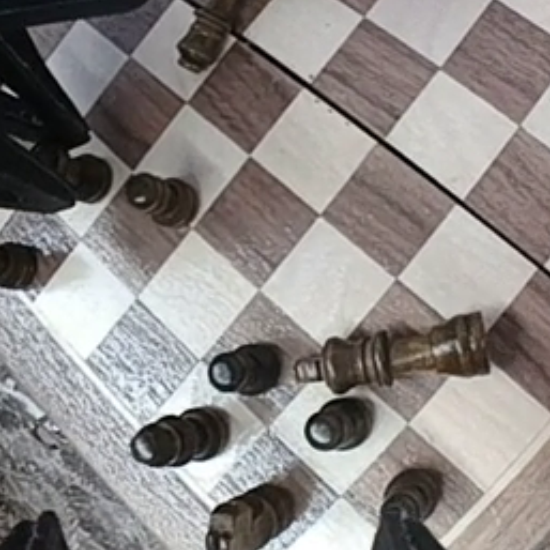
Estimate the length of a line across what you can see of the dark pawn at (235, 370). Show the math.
Physical size: about 2.2 cm
Edges: (208, 370), (281, 370)
Size in pixels = 281 - 208 = 73 px
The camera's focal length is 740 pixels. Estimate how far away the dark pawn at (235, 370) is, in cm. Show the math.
Depth = focal length * physical size / size in pixels = 740 * 2.2 / 73 = 22.3 cm
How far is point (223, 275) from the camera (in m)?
0.230
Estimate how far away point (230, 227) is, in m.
0.232
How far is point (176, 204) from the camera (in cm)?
23.3
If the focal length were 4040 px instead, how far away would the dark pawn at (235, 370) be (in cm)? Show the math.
Depth = focal length * physical size / size in pixels = 4040 * 2.2 / 73 = 121.8 cm
